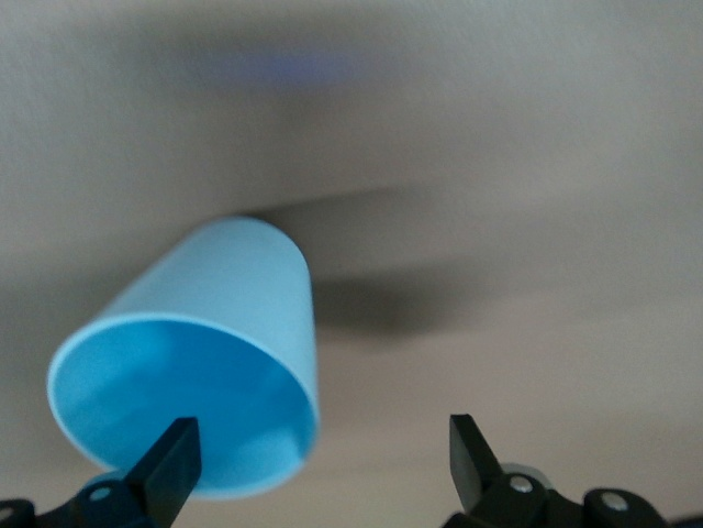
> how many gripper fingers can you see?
There are two gripper fingers in view.
> Next, the distance between the spot at (x=276, y=393) and the cup @ (x=198, y=374). Say it as you would aloud.
four centimetres
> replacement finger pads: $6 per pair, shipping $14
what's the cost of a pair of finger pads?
A pair of finger pads costs $6.
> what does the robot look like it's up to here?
It looks like it's moving in to grab the blue cup.
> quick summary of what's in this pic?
A light blue cup against a plain greyish-beige surface, with two black gripper fingers poking in at the bottom.
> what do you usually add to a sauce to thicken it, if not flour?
Cornstarch mixed with cold water
> what depth is the spot at (x=276, y=393) at
Say it as you would aloud.
sixteen centimetres
> How much distance separates the camera from the cup @ (x=198, y=374)? Say it as you would aloud.
seventeen centimetres
